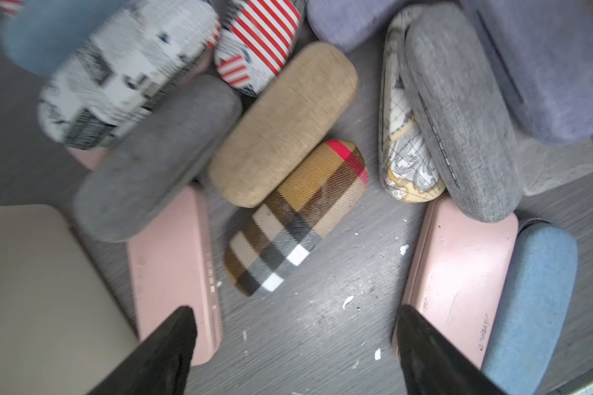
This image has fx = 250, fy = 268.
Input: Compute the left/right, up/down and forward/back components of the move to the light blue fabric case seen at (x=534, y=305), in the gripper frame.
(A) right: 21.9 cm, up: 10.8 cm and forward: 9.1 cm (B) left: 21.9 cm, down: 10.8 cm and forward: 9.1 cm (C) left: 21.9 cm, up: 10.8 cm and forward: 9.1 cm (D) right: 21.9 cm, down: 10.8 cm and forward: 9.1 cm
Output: D
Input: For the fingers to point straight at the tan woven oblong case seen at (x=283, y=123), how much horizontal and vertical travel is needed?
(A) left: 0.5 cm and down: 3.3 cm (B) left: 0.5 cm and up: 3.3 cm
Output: B
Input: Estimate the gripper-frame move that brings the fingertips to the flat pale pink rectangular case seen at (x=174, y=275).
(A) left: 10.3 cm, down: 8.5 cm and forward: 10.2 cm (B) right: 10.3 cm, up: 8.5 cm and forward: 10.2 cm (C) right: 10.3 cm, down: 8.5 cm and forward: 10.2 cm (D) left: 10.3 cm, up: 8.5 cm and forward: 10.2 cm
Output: A
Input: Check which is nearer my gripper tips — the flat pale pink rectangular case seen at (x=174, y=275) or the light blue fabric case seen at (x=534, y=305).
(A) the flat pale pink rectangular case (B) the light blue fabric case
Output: A
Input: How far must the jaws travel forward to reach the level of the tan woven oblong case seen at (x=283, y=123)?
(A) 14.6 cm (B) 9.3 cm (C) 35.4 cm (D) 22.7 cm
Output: A
